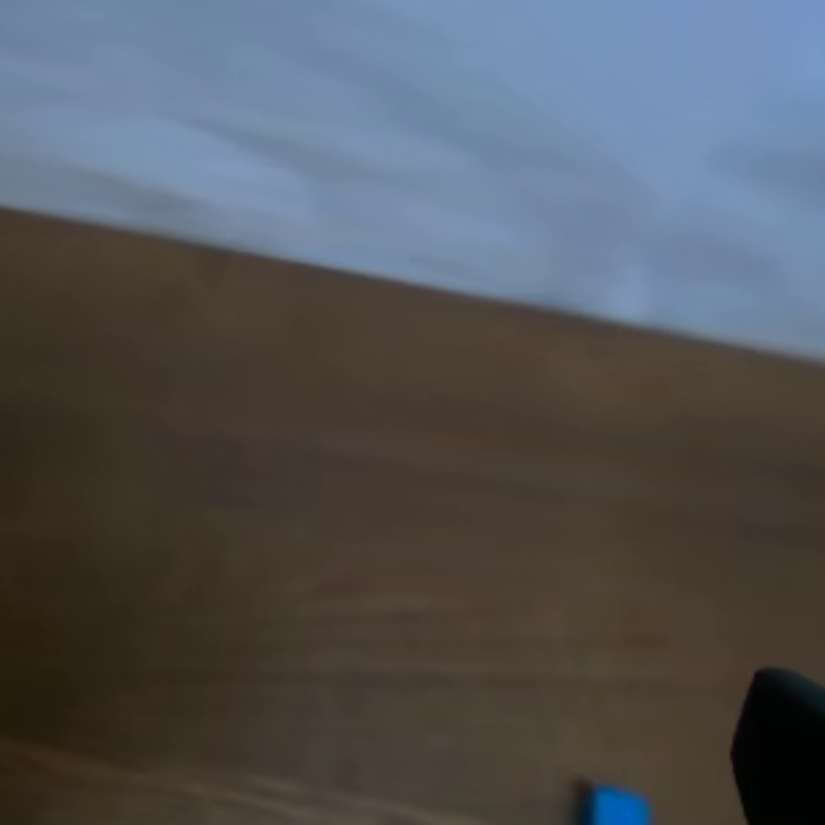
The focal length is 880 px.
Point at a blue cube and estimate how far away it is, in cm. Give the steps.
Position in the image: (614, 818)
Endpoints: (576, 818), (652, 824)
Size in the image = √((652 − 576)² + (824 − 818)²) = 76 px
Physical size ≈ 3.8 cm
Distance from the camera = focal length × physical size ÷ size in the image = 880 × 3.8 ÷ 76 = 44.0 cm
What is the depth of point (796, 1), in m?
0.480
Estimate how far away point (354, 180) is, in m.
0.629
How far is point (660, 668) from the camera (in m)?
0.521
